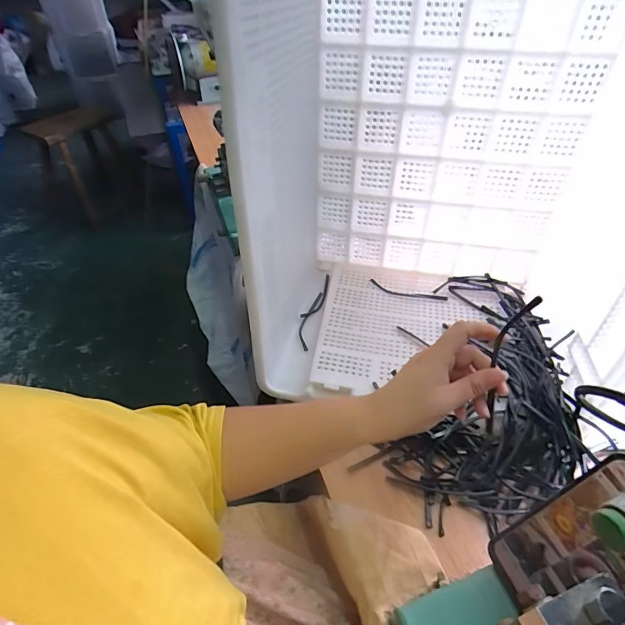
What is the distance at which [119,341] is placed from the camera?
68.33 inches

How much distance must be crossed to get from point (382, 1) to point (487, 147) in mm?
240

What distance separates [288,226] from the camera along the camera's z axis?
57.7 centimetres

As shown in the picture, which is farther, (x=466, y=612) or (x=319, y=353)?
(x=319, y=353)

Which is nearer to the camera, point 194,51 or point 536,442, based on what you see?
point 536,442

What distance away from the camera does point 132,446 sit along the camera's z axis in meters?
0.277

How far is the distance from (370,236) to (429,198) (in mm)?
120

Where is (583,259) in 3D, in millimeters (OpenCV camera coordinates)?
(449, -88, 688)

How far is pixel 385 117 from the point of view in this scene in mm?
613

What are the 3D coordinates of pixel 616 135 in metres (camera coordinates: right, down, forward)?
(0.421, -0.245, 0.576)

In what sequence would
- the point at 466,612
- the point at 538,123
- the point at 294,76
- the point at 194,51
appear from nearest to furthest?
1. the point at 466,612
2. the point at 294,76
3. the point at 538,123
4. the point at 194,51

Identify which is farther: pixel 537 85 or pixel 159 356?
pixel 159 356

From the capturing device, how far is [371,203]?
70.4cm

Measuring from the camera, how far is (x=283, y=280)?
1.973 ft

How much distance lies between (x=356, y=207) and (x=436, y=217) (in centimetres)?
13.5

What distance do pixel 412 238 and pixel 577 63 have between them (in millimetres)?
317

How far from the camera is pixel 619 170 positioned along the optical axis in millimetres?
601

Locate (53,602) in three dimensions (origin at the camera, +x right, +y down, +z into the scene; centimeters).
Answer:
(-11.5, 12.9, 18.5)

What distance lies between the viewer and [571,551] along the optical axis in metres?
0.343

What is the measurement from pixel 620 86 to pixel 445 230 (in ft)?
0.935

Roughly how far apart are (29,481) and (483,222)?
681 millimetres

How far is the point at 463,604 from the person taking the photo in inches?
14.79

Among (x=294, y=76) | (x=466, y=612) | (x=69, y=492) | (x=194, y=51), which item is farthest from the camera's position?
(x=194, y=51)
